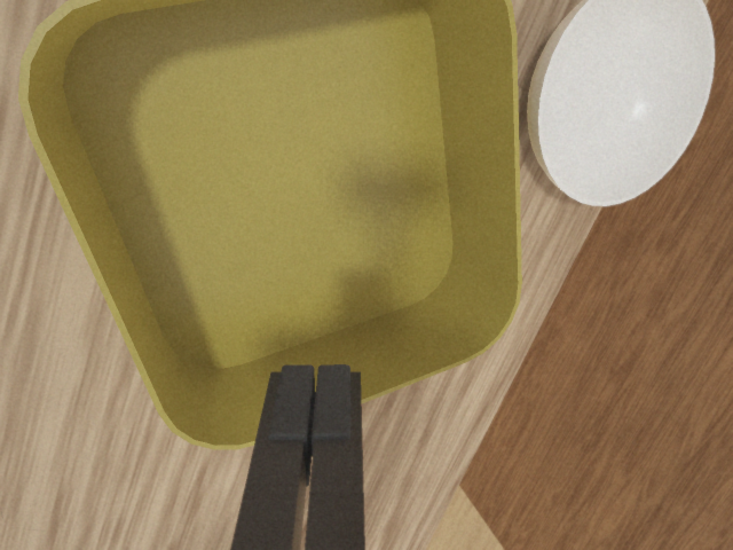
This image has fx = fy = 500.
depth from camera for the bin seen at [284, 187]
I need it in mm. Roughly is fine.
Looks like 312 millimeters.

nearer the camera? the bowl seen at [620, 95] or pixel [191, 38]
Pixel [191, 38].

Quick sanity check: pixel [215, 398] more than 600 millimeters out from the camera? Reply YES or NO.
NO

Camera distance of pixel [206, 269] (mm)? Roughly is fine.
Its depth is about 314 millimeters.

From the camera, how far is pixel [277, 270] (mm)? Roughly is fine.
About 332 millimeters from the camera.

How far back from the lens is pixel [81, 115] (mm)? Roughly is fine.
I'd say 259 millimeters.

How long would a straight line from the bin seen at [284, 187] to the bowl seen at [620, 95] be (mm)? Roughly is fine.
About 264 millimeters.

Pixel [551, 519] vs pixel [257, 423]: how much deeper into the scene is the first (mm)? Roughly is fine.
Around 388 millimeters, I think.

